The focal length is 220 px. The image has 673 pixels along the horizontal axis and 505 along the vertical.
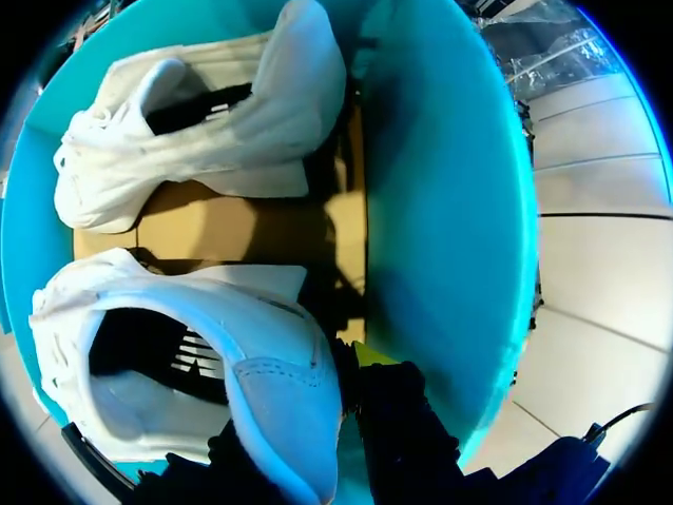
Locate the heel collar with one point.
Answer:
(268, 404)

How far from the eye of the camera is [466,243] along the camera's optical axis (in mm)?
63

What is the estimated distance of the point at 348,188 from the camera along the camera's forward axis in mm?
169

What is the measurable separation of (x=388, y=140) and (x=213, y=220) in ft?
0.460

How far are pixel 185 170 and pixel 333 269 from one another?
124 millimetres

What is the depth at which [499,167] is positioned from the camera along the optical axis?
4.5cm

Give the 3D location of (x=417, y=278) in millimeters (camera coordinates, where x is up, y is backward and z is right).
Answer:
(-12, -98, 37)

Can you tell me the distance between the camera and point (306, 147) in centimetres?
11.1

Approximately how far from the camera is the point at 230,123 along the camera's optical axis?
69 mm

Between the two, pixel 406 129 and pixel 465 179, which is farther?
pixel 406 129

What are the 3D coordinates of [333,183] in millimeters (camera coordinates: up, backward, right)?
(53, -168, -2)

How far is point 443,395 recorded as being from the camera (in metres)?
0.069

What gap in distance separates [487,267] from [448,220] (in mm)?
25

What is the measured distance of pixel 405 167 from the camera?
103 millimetres

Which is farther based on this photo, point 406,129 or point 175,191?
point 175,191

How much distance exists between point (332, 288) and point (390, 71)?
160mm

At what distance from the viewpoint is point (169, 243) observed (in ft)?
0.497

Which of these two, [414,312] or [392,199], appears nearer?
[414,312]
